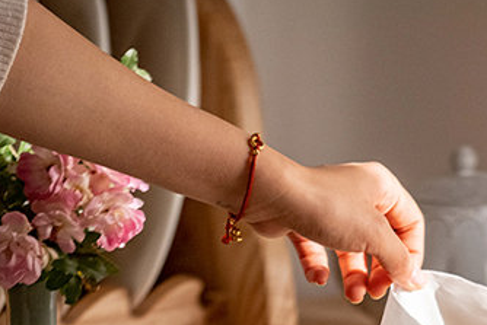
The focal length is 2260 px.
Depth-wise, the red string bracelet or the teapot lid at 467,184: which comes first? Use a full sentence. Of the teapot lid at 467,184 and the red string bracelet, the one nearer the lens is the red string bracelet.
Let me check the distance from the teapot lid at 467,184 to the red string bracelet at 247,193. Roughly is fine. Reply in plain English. Straight-line distance, the teapot lid at 467,184 to the red string bracelet at 247,193: 0.6m.
